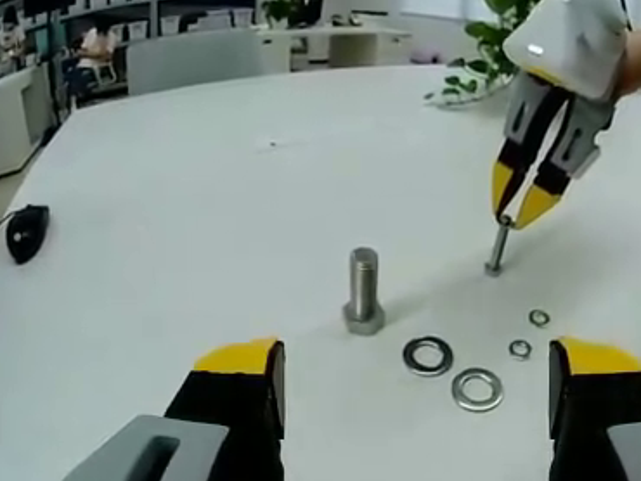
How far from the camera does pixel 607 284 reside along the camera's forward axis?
0.282 meters

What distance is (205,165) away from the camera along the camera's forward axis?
528mm

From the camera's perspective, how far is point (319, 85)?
95.4cm

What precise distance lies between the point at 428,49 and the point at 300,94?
3.372 m

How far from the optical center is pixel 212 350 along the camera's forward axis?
0.872 ft

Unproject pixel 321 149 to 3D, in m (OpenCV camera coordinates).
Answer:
(-0.001, -0.142, 0.567)

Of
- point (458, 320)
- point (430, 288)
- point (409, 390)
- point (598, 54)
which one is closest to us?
point (598, 54)

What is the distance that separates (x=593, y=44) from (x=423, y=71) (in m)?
1.164

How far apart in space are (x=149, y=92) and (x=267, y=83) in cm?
37.7

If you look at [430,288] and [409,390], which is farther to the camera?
[430,288]

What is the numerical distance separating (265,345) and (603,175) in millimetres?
639

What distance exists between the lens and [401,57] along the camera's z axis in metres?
2.778

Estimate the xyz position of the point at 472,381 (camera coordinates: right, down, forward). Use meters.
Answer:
(0.100, 0.103, 0.229)

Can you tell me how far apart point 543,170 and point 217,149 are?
1.605ft

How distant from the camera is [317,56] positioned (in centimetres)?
313.3

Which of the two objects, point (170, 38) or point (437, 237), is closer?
point (437, 237)

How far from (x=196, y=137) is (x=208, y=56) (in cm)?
52.4

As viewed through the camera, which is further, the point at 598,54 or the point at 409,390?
the point at 409,390

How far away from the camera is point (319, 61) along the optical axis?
10.412ft

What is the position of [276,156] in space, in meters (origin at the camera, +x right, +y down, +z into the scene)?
(-0.070, -0.125, 0.548)

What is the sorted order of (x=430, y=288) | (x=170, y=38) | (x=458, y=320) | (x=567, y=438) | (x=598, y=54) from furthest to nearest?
(x=170, y=38) → (x=430, y=288) → (x=458, y=320) → (x=598, y=54) → (x=567, y=438)

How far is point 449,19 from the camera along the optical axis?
3.114 meters

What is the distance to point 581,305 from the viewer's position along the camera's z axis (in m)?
0.269
